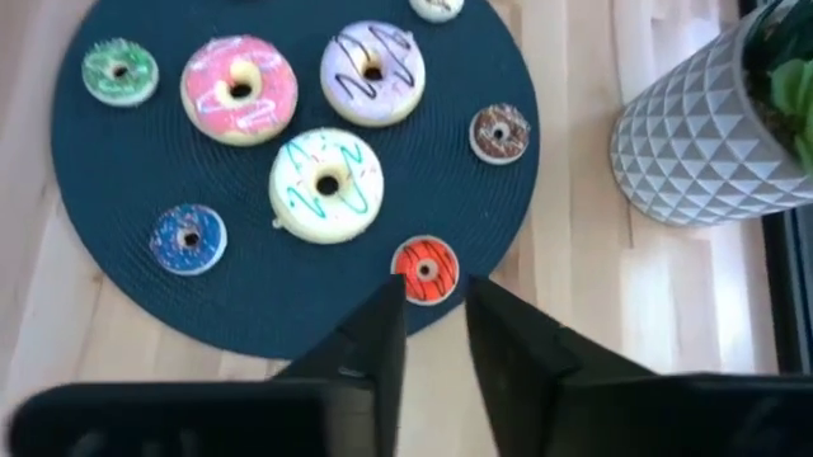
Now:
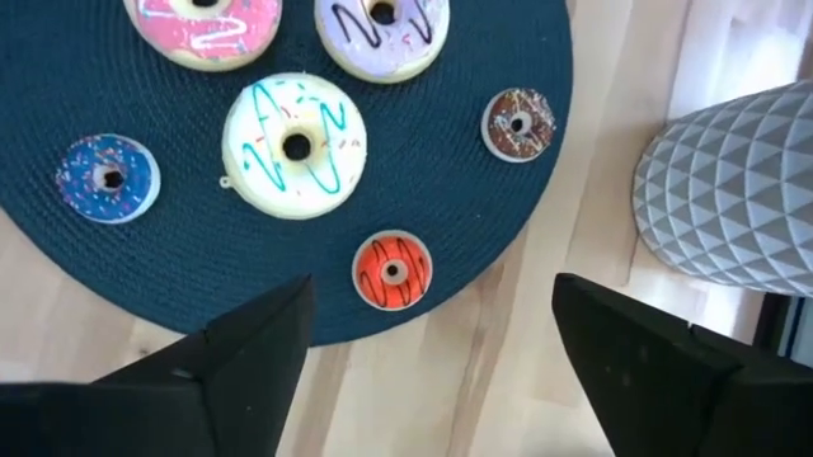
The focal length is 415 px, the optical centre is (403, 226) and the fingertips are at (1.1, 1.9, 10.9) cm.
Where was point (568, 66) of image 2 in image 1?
[527, 81]
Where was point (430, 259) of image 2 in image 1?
[453, 254]
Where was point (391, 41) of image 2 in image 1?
[384, 90]
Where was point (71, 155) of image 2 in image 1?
[160, 224]
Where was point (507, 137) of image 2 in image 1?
[493, 144]
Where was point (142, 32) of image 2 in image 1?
[200, 125]
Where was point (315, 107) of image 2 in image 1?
[337, 150]
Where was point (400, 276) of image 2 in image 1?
[432, 272]
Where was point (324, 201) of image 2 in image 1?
[358, 220]
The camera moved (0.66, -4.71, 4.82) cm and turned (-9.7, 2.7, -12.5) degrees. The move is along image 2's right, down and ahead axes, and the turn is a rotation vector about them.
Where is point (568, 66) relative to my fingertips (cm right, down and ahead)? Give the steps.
In image 1: (527, 81)
Lens distortion: small
With the camera's turn undone = (527, 81) rotated by (9.7, -2.7, 12.5) degrees = (552, 31)
Parallax in y = 31 - 66 = -35 px
Pixels from centre = 31 - 226 = -195 px
Depth = (focal length * move down - pixels from centre * move ahead) / parallax = (415 * (-4.71) - (-195) * 4.82) / (-35) = (-1954.65 - (-939.9)) / (-35) = -1014.75 / (-35) = 29.0 cm
Right of the camera: about 11.6 cm
Down from the camera: about -11.3 cm
Offset = (right, down, depth) - fingertips = (11.6, -11.3, 29.0) - (1.1, 1.9, 10.9) = (10.5, -13.2, 18.1) cm
Between the fingers? no
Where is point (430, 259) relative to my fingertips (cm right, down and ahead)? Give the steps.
In image 1: (453, 254)
Lens distortion: small
With the camera's turn undone = (453, 254) rotated by (9.7, -2.7, 12.5) degrees = (434, 192)
Parallax in y = 192 - 259 = -67 px
Pixels from centre = 192 - 226 = -34 px
Depth = (focal length * move down - pixels from centre * move ahead) / parallax = (415 * (-4.71) - (-34) * 4.82) / (-67) = (-1954.65 - (-163.88)) / (-67) = -1790.77 / (-67) = 26.7 cm
Right of the camera = (x - centre x) * depth / focal length = (430 - 403) * 26.7 / 415 = 1.7 cm
Down from the camera = (y - centre y) * depth / focal length = (259 - 226) * 26.7 / 415 = 2.1 cm
Offset = (right, down, depth) - fingertips = (1.7, 2.1, 26.7) - (1.1, 1.9, 10.9) = (0.6, 0.2, 15.8) cm
Between the fingers? no
